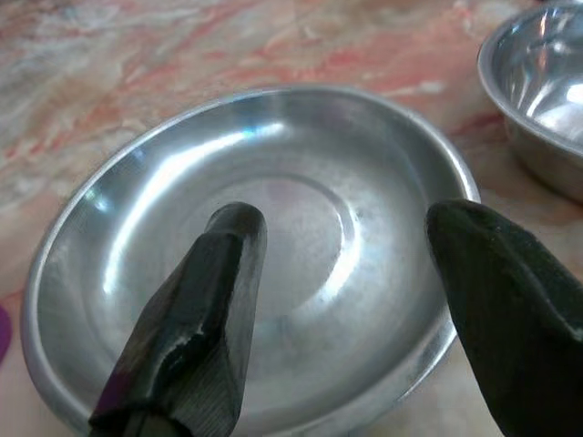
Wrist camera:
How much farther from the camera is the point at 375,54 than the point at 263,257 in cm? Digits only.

16.1

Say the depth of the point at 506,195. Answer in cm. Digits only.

16.0

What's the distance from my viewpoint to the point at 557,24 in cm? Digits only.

17.2

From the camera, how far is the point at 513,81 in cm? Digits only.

16.6

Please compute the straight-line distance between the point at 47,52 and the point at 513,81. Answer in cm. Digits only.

43.5

